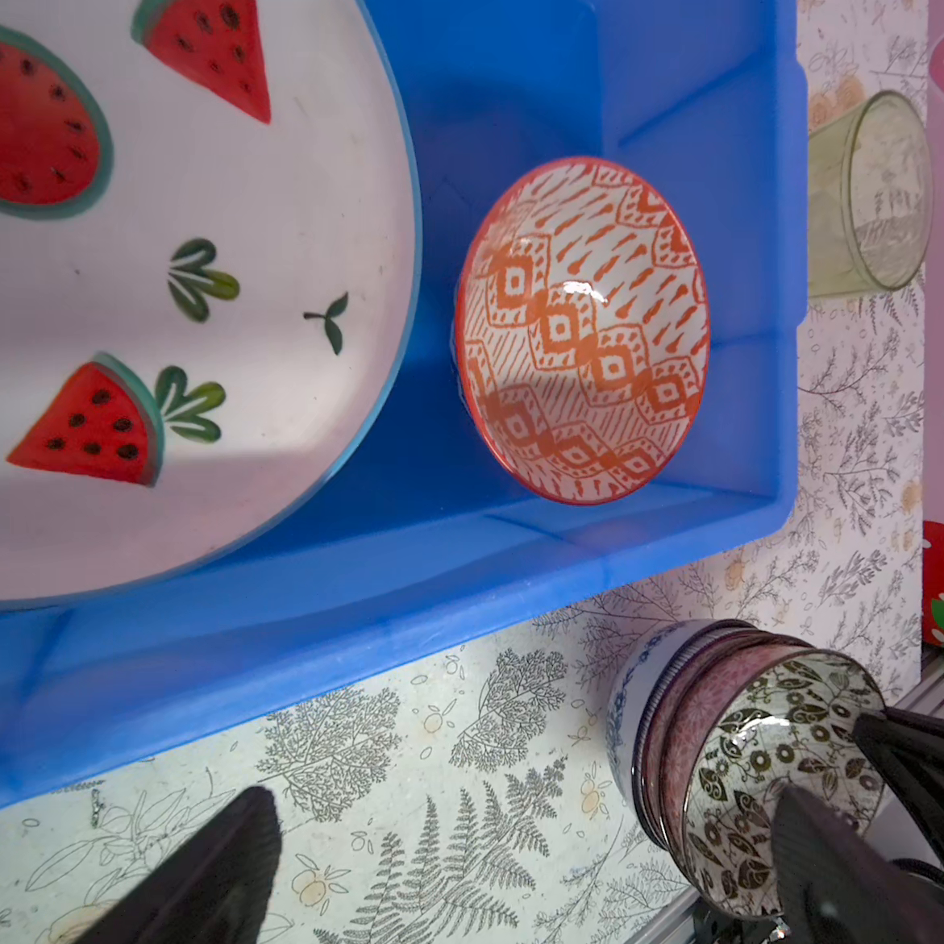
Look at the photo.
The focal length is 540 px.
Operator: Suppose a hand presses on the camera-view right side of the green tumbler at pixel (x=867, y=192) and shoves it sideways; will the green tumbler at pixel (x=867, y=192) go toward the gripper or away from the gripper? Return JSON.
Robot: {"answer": "toward the gripper"}
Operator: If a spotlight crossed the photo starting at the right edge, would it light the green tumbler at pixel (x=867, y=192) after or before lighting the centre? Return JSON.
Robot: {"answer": "before"}
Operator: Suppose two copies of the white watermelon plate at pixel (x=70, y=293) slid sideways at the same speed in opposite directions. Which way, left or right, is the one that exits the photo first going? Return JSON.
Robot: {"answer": "left"}
